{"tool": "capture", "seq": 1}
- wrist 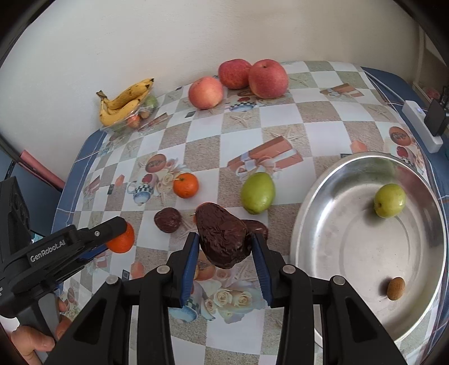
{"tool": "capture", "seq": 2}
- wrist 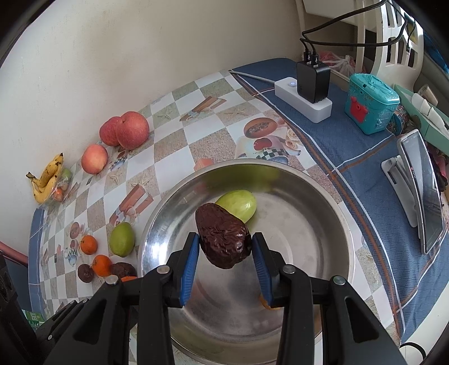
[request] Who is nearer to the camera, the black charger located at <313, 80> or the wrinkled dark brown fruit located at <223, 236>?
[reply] The wrinkled dark brown fruit.
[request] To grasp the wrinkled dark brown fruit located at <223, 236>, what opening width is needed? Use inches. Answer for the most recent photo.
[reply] Around 1.3 in.
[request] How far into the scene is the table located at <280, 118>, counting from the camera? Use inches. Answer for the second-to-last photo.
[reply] Around 9.4 in.
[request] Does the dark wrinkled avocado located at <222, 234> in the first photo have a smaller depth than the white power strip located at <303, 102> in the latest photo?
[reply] Yes.
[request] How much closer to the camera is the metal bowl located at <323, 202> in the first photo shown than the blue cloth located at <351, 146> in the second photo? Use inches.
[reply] 1.3 in.
